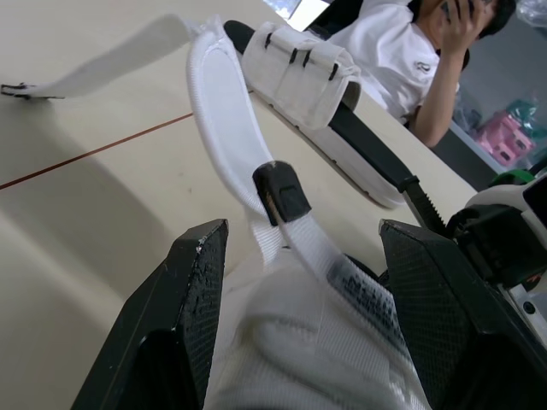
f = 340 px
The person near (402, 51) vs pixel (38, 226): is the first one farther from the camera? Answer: Yep
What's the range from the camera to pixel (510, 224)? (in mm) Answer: 168
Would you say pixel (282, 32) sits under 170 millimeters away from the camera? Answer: Nope
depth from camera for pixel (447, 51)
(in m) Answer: 0.847
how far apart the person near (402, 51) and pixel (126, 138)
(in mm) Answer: 989
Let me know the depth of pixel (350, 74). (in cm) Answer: 30.5
